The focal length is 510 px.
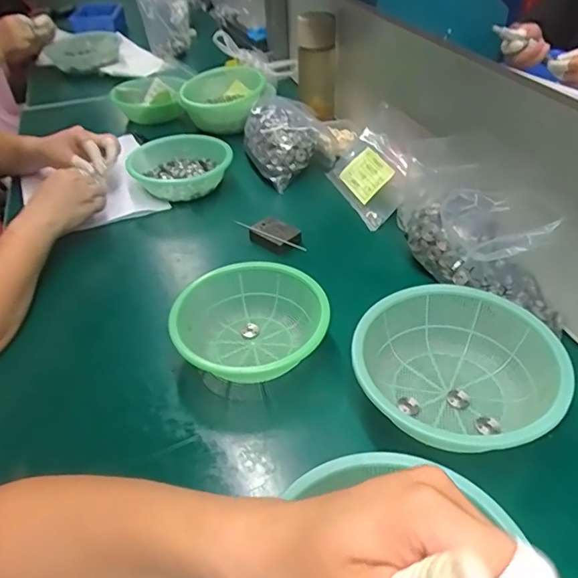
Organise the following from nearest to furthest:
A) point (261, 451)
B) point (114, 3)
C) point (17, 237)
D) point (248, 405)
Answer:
point (261, 451), point (248, 405), point (17, 237), point (114, 3)

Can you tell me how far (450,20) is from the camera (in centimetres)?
101.2

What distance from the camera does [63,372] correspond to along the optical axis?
57.1cm

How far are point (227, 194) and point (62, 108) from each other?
538 millimetres

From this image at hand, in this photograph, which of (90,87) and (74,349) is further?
(90,87)

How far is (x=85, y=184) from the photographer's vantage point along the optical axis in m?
0.733

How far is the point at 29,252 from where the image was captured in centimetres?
67.8

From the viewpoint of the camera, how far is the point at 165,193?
0.803m

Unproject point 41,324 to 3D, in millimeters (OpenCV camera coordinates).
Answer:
(-307, 43, 630)

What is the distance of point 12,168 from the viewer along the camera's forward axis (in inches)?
33.82

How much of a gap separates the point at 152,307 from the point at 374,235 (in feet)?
1.079

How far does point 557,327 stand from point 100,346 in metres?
0.517

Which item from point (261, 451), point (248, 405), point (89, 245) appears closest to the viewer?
point (261, 451)

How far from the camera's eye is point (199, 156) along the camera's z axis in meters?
0.885

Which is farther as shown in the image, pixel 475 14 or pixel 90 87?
pixel 90 87

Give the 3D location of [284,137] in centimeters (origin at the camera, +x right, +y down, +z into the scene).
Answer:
(-0.7, -24.5, 82.2)

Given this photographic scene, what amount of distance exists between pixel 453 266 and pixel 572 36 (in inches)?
34.00

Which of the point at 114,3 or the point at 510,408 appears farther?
the point at 114,3

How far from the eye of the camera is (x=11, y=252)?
0.651 m

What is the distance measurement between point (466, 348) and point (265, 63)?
0.835m

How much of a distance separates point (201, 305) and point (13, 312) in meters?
0.233

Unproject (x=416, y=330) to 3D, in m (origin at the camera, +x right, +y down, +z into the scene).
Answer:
(0.138, 0.045, 0.551)

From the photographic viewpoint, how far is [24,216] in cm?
68.5
